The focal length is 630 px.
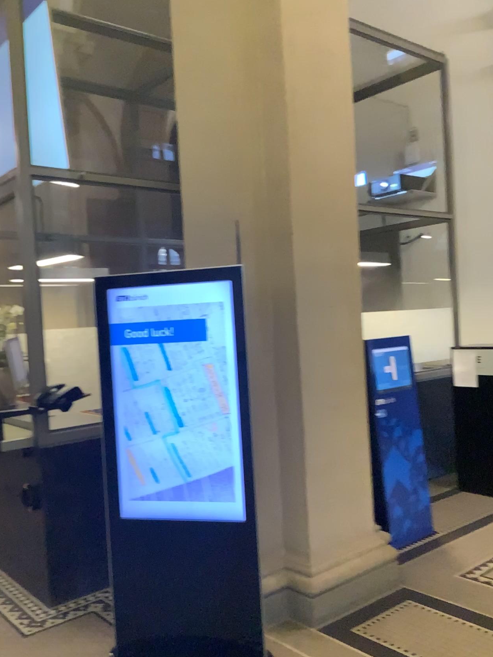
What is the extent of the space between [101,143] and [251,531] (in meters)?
2.72

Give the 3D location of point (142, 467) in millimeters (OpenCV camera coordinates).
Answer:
(-496, 661, 2976)

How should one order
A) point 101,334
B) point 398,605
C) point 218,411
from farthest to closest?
point 398,605 → point 101,334 → point 218,411

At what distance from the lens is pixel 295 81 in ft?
10.8

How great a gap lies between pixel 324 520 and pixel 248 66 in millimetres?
2487

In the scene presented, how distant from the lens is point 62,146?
12.5 feet

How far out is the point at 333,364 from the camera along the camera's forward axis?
3.47 m

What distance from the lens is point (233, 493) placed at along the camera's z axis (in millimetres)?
2868

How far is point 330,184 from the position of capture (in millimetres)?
3450

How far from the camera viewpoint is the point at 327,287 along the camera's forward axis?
3.48 m

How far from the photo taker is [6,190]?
3922 millimetres

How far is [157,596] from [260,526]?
654mm

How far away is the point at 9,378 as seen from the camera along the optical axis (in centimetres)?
361

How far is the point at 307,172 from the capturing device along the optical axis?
10.8 feet

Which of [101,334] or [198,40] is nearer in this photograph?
[101,334]

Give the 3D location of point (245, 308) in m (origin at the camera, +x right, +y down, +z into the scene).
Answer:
(-0.01, -0.11, 3.30)

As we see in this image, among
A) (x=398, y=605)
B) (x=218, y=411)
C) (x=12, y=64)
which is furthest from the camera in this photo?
(x=12, y=64)

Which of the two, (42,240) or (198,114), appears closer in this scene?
(198,114)

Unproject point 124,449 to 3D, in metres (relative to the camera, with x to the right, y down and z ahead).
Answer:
(-0.58, 0.58, 2.99)

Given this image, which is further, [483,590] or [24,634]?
[483,590]

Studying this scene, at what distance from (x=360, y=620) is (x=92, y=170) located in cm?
313

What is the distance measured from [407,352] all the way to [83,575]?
255 cm

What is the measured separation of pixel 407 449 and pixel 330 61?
2476 mm
